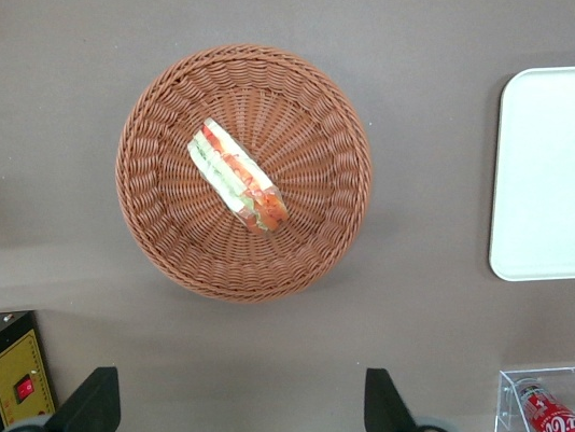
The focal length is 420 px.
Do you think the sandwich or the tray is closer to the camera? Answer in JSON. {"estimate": "sandwich"}
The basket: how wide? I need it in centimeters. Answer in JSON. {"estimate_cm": 29.0}
